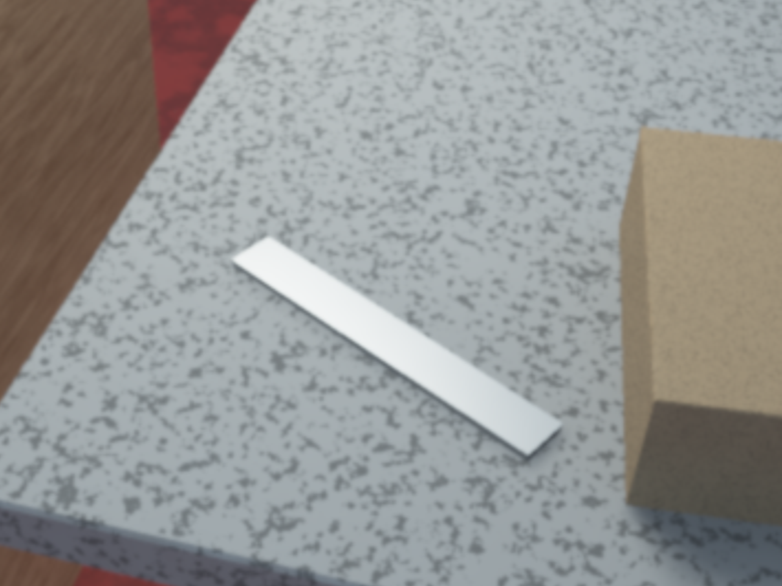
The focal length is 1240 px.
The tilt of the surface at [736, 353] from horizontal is 0 deg.
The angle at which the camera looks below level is 41 deg.
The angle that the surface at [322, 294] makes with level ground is 0 deg.
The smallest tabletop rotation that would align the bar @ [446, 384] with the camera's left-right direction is 41 deg.
